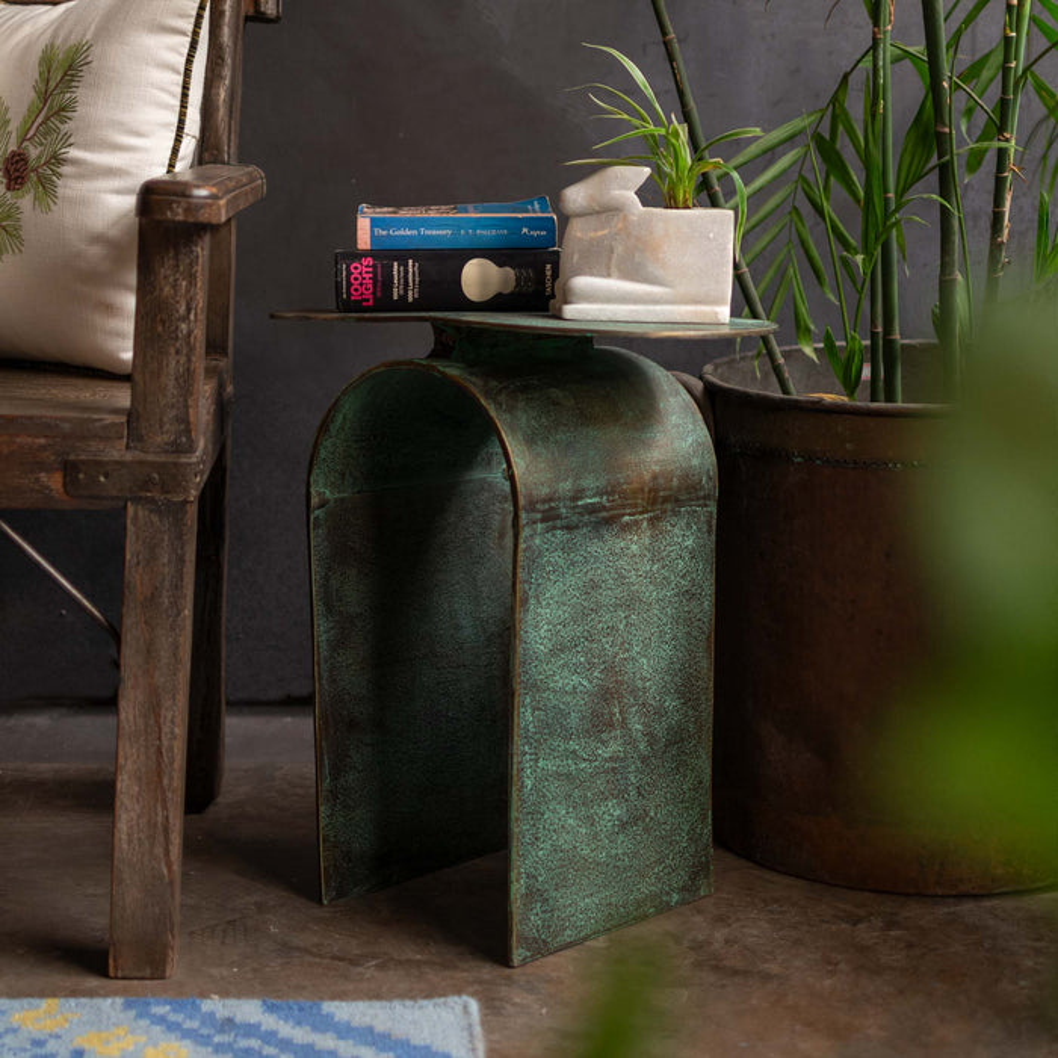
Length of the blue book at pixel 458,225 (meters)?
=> 0.177 meters
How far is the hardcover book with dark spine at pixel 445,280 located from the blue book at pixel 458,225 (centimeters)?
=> 5.0 centimeters
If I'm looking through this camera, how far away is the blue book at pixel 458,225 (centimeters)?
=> 184.4 centimeters
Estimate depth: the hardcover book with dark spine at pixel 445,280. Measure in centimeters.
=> 184.2 centimeters
